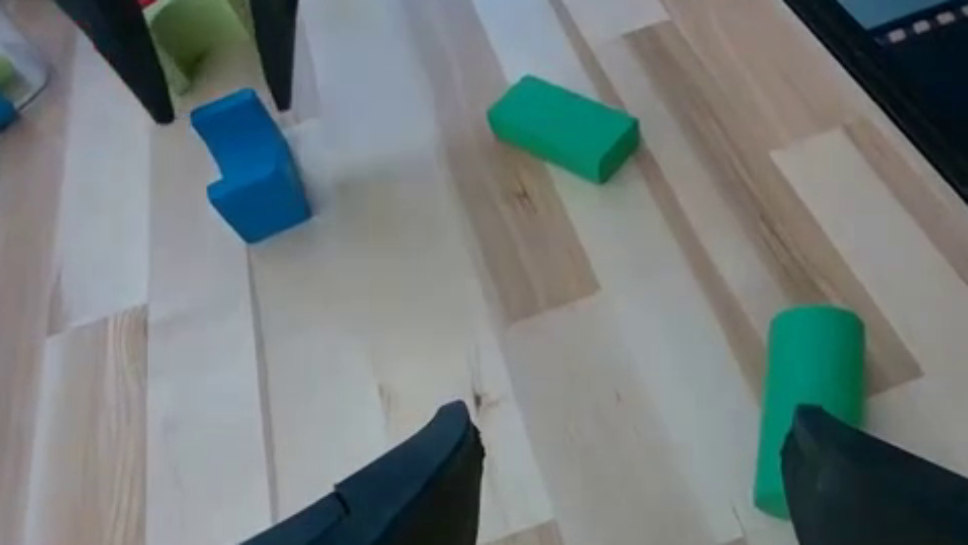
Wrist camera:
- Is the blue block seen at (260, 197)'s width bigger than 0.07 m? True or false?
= false
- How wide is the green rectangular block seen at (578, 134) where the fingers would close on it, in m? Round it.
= 0.03
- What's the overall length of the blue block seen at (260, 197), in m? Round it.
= 0.06
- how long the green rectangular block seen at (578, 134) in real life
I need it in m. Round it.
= 0.06
